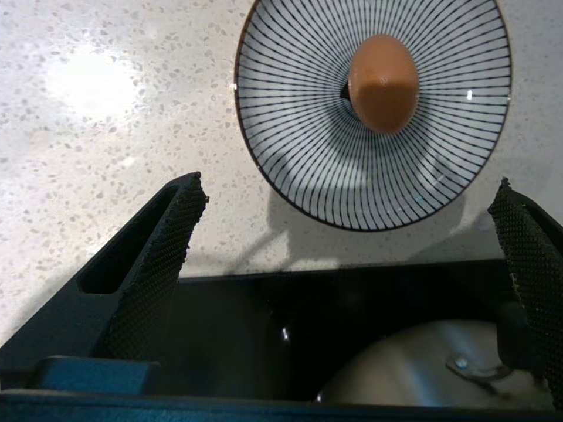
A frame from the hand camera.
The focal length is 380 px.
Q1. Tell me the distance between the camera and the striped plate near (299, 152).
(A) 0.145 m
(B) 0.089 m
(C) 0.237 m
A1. (C)

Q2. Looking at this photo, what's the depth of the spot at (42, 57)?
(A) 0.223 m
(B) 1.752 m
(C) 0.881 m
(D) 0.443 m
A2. (A)

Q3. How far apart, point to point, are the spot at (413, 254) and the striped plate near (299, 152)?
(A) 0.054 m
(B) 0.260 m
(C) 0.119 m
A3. (C)

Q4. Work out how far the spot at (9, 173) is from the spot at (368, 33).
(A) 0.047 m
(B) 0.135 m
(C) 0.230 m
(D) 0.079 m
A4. (C)

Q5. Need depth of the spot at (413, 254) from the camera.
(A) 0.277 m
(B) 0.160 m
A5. (A)

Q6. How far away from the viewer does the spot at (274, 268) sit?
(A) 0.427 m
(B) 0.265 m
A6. (B)

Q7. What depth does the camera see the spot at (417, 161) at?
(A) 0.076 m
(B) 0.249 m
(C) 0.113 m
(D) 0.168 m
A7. (B)

